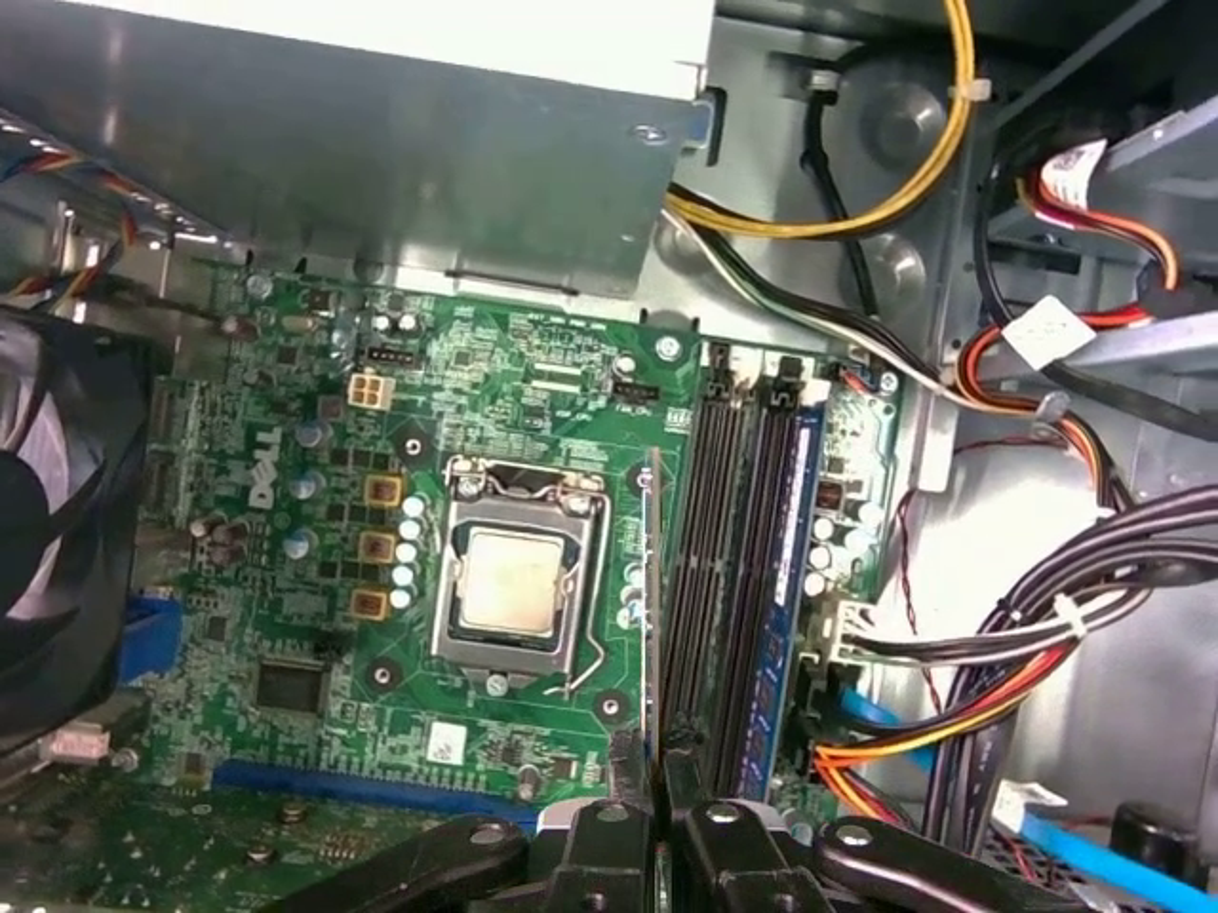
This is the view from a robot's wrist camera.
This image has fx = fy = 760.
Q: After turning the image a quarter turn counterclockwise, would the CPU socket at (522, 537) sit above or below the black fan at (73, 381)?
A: Above.
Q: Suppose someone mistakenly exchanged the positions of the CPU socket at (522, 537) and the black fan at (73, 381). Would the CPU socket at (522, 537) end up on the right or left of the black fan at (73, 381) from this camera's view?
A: Left.
